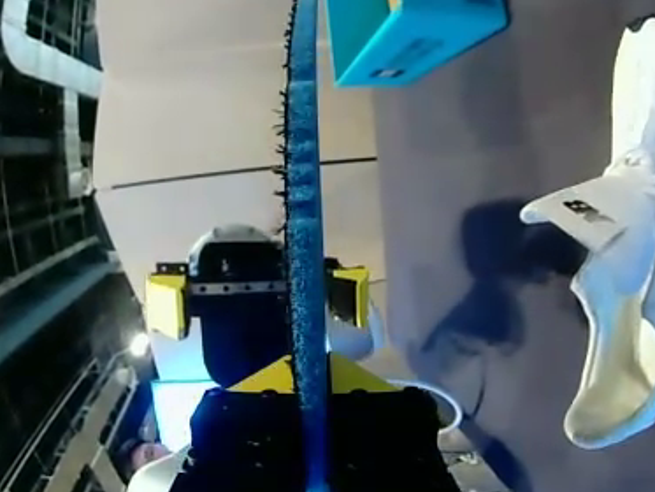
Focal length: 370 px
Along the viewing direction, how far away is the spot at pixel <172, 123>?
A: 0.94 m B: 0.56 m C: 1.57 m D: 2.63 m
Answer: C
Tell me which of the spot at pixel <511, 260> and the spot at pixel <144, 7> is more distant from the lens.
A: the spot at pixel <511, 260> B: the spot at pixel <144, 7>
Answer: B
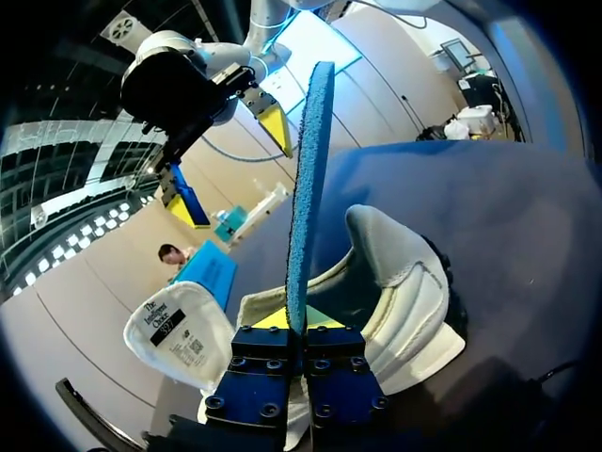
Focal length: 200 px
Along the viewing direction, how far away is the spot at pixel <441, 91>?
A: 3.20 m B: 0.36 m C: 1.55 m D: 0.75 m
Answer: C
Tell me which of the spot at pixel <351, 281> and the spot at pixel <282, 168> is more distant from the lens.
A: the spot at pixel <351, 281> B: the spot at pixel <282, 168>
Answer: B
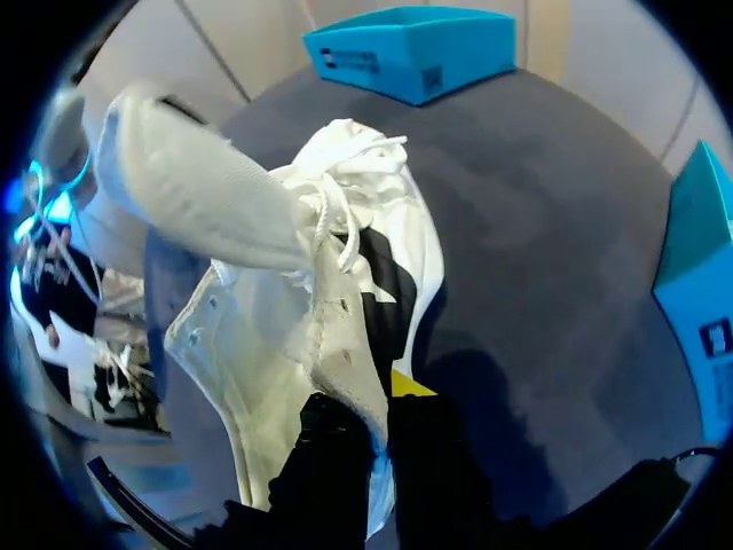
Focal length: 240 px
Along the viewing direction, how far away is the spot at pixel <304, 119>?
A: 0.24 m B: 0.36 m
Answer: B
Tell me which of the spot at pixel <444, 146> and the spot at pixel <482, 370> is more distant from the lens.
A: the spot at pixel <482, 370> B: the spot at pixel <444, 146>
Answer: B
